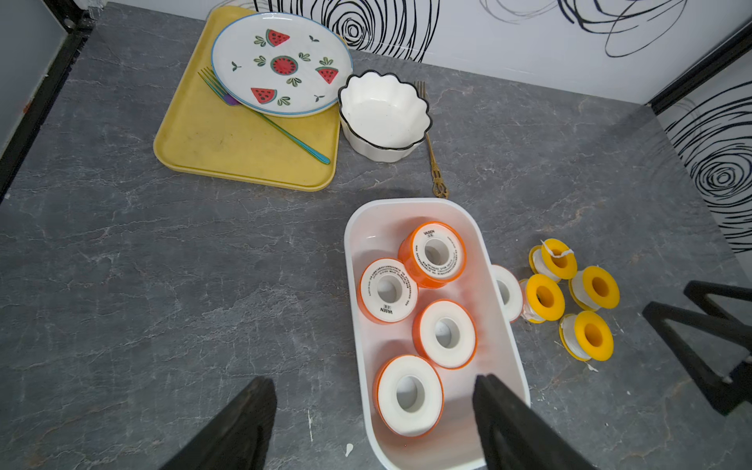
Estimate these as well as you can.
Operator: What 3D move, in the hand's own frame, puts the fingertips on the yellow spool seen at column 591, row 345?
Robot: Right by 29.1 centimeters / down by 19.1 centimeters / forward by 18.9 centimeters
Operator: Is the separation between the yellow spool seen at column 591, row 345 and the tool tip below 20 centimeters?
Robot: No
